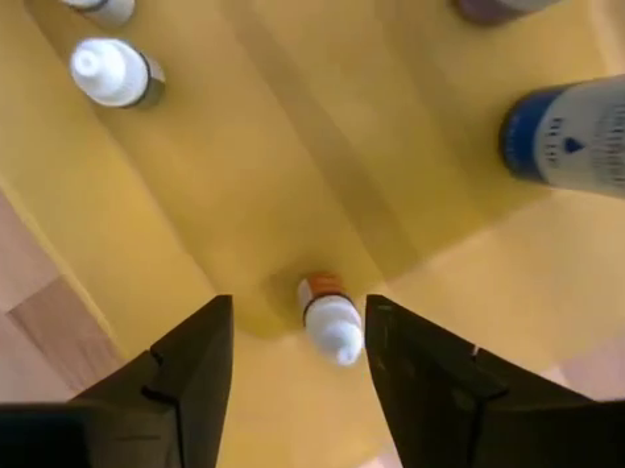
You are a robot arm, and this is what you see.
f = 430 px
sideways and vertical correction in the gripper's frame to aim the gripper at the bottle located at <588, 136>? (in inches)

Right: 3.1 in, up: 1.6 in.

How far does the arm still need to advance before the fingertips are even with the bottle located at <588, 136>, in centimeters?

Approx. 2.1 cm.

